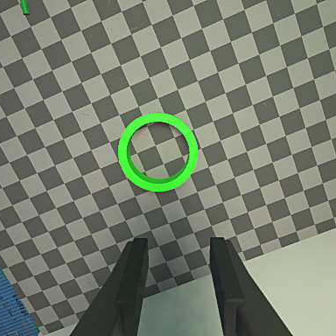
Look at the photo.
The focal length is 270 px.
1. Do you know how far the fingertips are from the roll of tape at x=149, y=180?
~24 cm.
